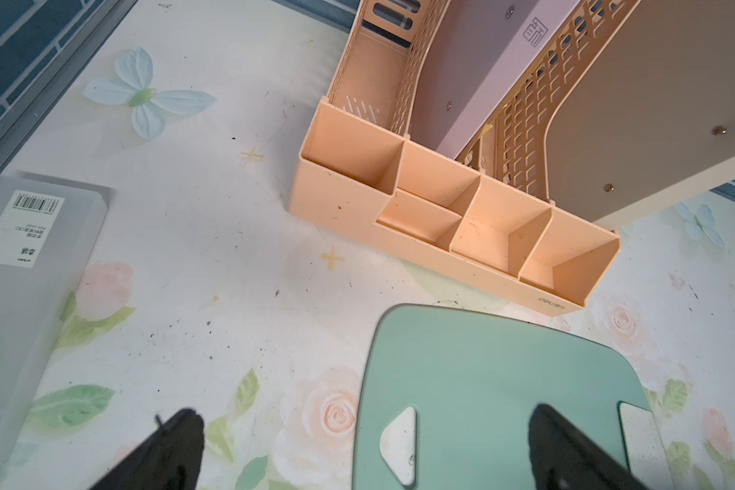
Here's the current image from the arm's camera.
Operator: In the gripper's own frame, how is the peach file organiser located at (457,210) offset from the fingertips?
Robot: right: 3.6 inches, then down: 2.2 inches, then forward: 9.5 inches
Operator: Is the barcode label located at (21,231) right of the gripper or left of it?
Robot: left
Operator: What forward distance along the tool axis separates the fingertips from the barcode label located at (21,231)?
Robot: 6.3 inches
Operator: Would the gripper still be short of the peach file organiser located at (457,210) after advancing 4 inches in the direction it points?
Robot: yes
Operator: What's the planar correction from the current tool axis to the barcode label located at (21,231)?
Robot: left: 10.1 inches, then down: 1.3 inches
